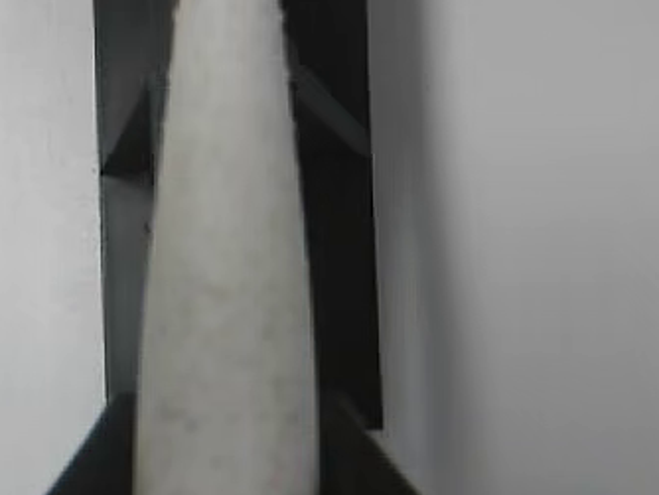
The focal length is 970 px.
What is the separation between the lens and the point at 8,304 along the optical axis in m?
0.274

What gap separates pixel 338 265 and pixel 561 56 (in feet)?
0.286

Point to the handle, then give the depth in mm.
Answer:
[225,271], 97 mm

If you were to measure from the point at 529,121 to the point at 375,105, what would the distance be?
4.4 cm

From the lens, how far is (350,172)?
276 mm

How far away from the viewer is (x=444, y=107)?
0.930 feet

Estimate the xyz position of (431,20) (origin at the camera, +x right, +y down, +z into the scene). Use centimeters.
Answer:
(2.9, -6.5, 28.4)

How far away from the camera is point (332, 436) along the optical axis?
0.342 ft

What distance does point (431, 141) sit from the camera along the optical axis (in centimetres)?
28.3

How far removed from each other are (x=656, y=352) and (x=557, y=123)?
0.071 m

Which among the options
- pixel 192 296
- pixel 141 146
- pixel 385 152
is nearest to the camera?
pixel 192 296

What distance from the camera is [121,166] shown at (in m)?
0.269

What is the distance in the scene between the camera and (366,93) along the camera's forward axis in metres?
0.280

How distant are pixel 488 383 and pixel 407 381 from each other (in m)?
0.023

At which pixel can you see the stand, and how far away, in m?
[344,73], 0.279 m

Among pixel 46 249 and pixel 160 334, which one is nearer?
pixel 160 334

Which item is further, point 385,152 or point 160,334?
point 385,152

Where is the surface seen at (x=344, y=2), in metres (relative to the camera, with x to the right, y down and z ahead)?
(0.004, -0.070, 0.280)

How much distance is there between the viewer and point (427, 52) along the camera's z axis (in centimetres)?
28.4
